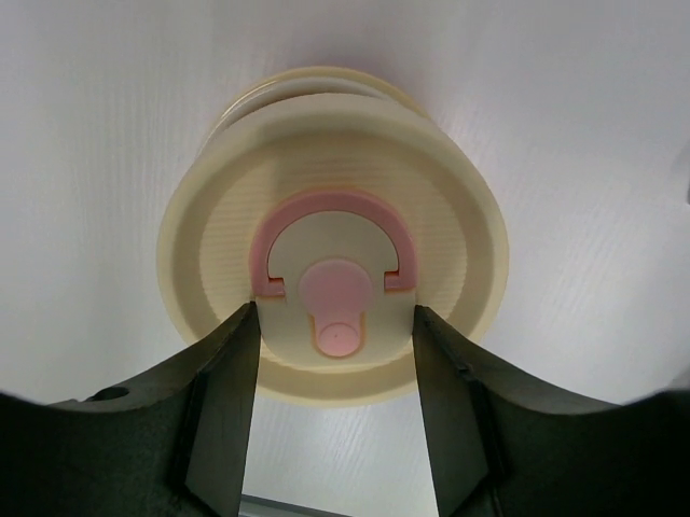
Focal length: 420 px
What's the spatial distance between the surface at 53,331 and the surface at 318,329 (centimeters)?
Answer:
Roughly 22.6 cm.
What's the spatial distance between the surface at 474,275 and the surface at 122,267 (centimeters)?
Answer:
Roughly 20.6 cm.
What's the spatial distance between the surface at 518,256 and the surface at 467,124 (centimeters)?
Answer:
Roughly 8.0 cm.
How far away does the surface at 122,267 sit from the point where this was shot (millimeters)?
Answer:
Roughly 250 mm.
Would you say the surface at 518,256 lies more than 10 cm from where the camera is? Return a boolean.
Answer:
True
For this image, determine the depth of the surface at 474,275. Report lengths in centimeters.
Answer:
Roughly 15.1 cm.
